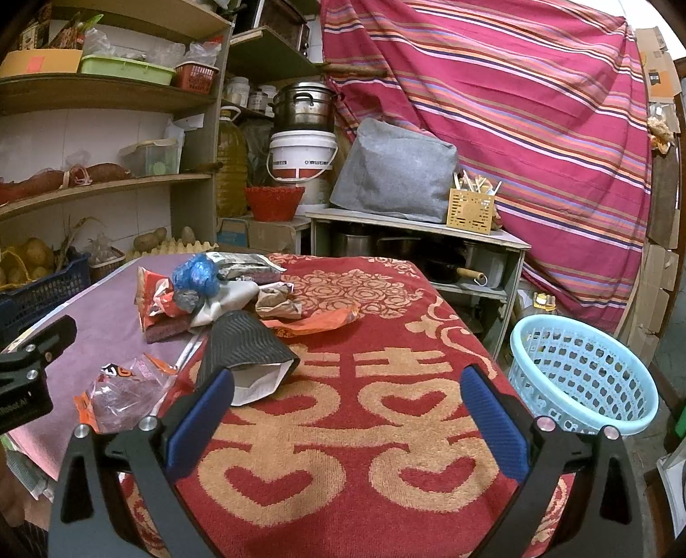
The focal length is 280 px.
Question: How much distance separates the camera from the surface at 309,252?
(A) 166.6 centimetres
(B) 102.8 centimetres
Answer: B

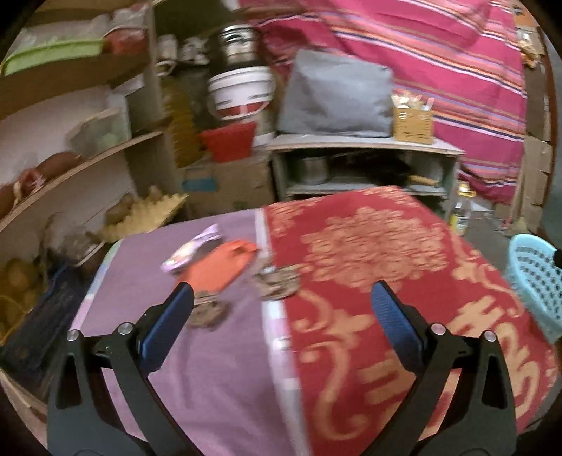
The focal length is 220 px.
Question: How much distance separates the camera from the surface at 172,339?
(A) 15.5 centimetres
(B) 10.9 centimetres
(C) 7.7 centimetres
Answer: C

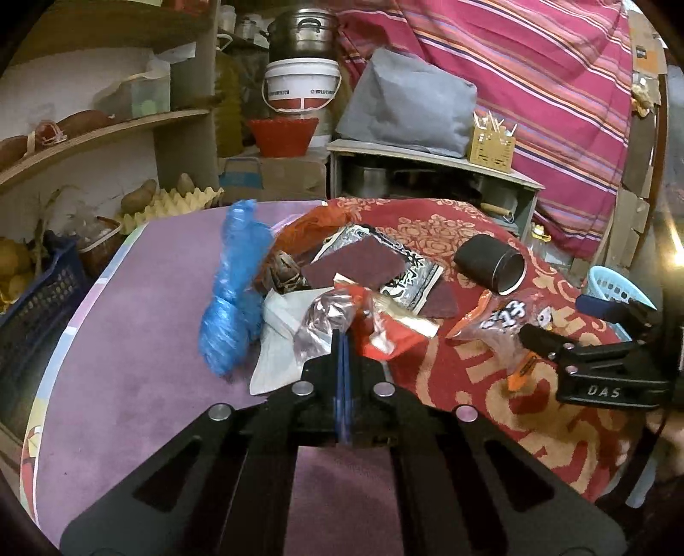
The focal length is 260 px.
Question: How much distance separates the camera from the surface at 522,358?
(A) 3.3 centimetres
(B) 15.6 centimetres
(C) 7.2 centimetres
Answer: B

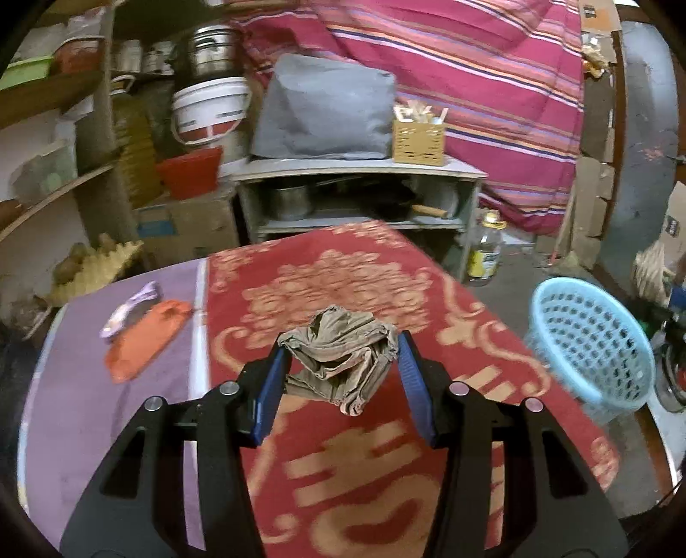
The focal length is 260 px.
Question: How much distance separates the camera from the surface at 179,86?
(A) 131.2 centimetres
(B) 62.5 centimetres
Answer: B

